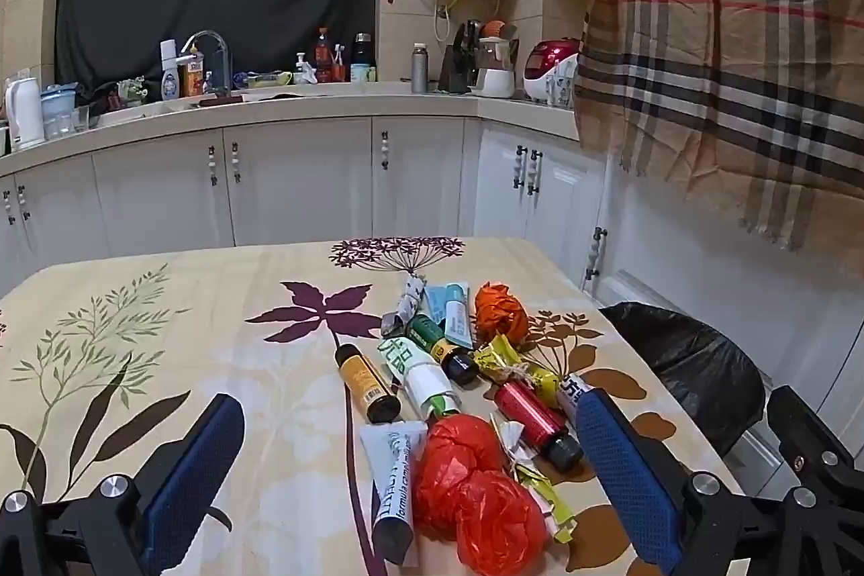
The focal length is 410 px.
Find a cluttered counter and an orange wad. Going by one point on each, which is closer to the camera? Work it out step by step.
Cluttered counter: at (246, 109), depth ≈ 100.0 cm
Orange wad: at (501, 310), depth ≈ 33.0 cm
Depths: 33.0 < 100.0
Closer to the camera: orange wad
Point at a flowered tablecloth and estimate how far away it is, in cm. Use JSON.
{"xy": [135, 344], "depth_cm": 31.5}
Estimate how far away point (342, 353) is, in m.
0.300
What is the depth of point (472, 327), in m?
0.358
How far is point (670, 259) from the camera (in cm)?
62.2
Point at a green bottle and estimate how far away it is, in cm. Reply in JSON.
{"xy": [440, 347], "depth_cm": 30.5}
